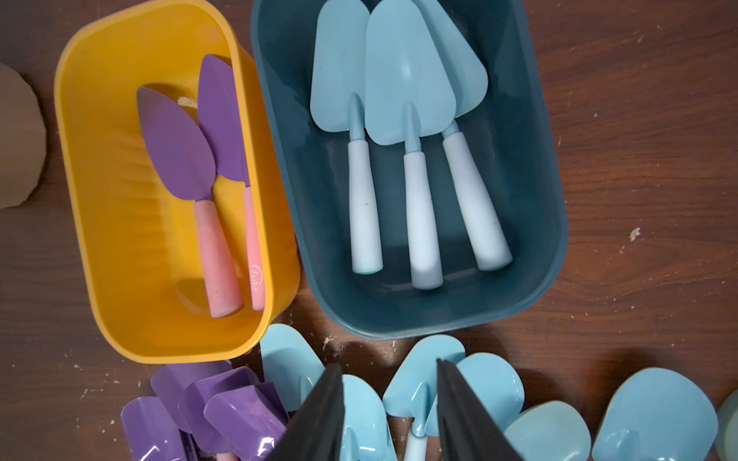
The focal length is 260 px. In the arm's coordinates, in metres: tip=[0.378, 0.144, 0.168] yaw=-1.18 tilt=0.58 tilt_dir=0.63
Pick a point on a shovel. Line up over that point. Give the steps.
Shovel: pixel (411, 101)
Where the gripper would land: (392, 324)
Offset right in the picture ≈ 0.012 m
Offset up in the picture ≈ 0.153 m
Picture right, in the arm's axes = (cos(yaw), sin(yaw)) = (cos(-1.18), sin(-1.18)) = (0.381, -0.925)
Picture up, in the arm's axes = (-sin(yaw), cos(yaw)) = (0.925, 0.381)
Move = offset right × picture right + offset up × picture up = 0.012 × (0.381, -0.925) + 0.153 × (0.925, 0.381) = (0.146, 0.047) m
New position = tip + move = (0.378, 0.144) + (0.146, 0.047) = (0.524, 0.191) m
Distance to move = √(0.146² + 0.047²) = 0.153 m
Already lined up (within 0.02 m)? 0.153 ≥ 0.02, so no
